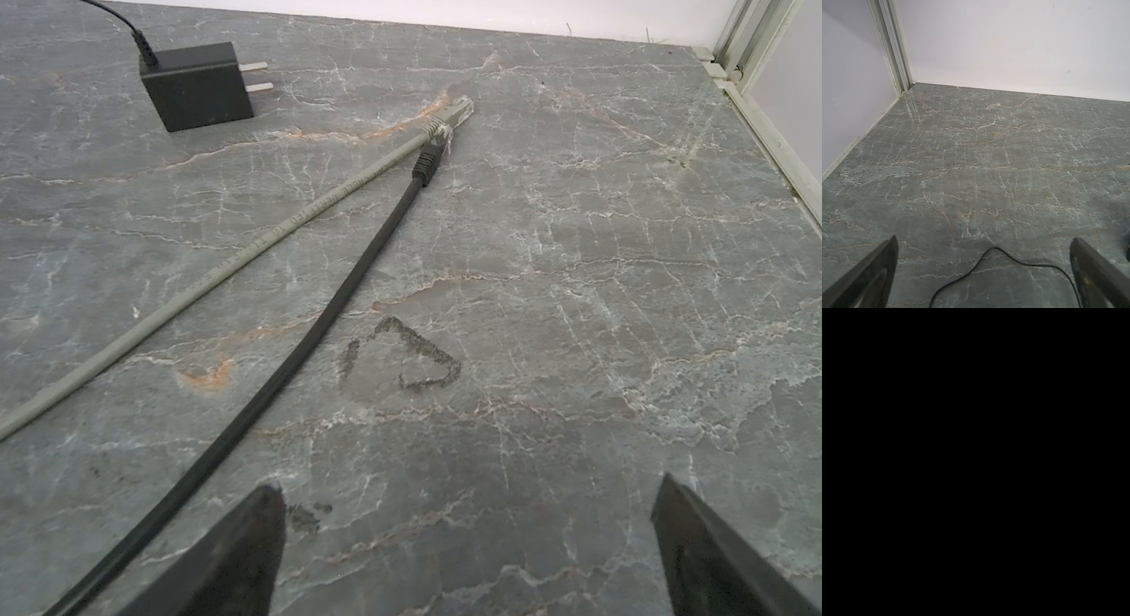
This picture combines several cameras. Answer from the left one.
Identify whether the black plug at (426,161) is left or right of the gripper in the image. -> Left
Tell the distance of the fingers tips to the grey plug at (451,117). Round it. -> Around 9 inches
How far does the hand need to go straight ahead to be even with the black plug at (426,161)? Round it. -> Around 7 inches
Check the wrist cam and decide if the hand goes up or down to aim at the black plug at (426,161). -> Up
